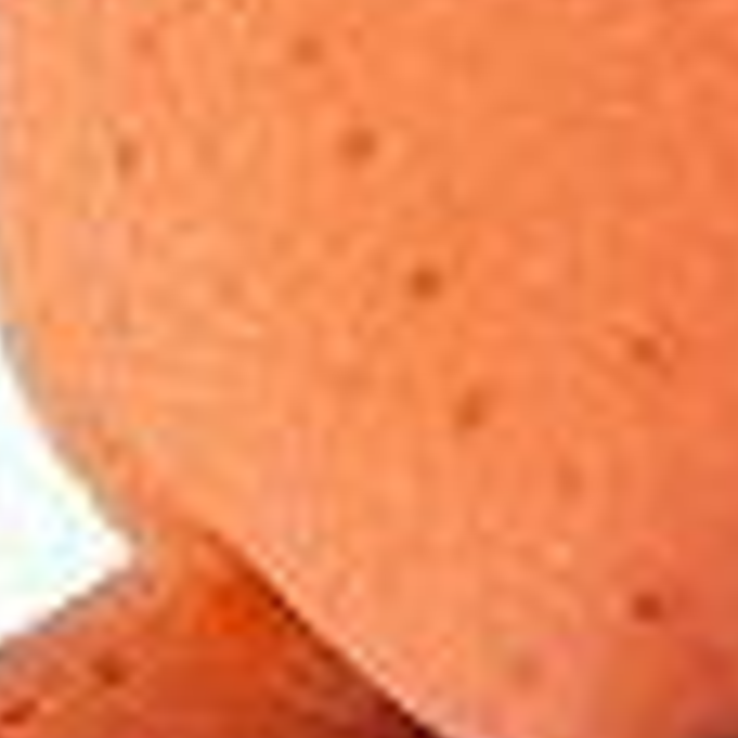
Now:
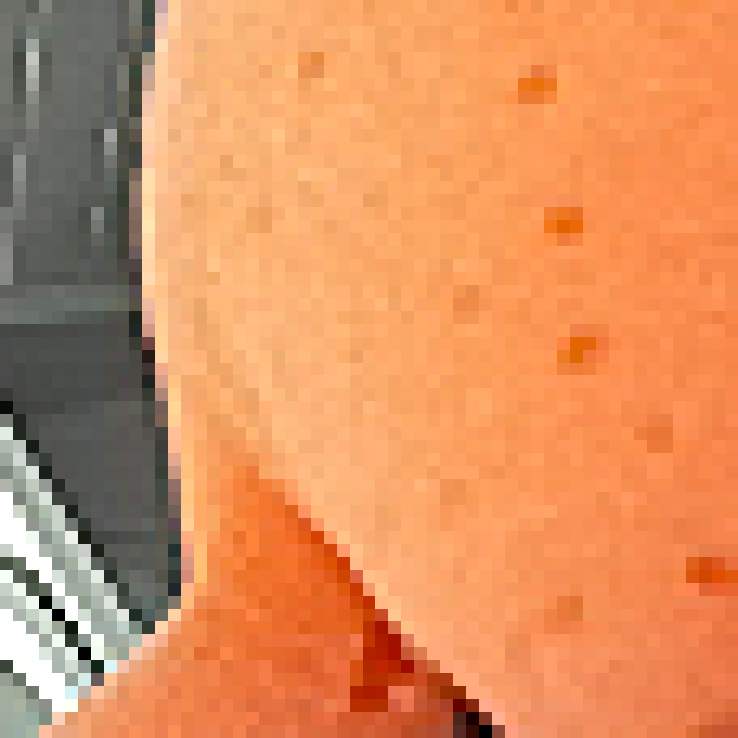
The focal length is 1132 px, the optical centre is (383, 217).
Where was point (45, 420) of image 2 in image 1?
out of view
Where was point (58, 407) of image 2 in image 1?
out of view
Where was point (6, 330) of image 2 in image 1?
out of view
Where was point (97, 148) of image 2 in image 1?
out of view
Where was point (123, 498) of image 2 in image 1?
out of view
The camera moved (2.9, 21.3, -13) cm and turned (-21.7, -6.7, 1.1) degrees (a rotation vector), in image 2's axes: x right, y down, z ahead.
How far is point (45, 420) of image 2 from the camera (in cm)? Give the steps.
Match in image 1: out of view, so can't triangulate
Estimated depth ≈ 106.1 cm
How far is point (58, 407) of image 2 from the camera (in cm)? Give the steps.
Match in image 1: out of view, so can't triangulate
Estimated depth ≈ 107.9 cm
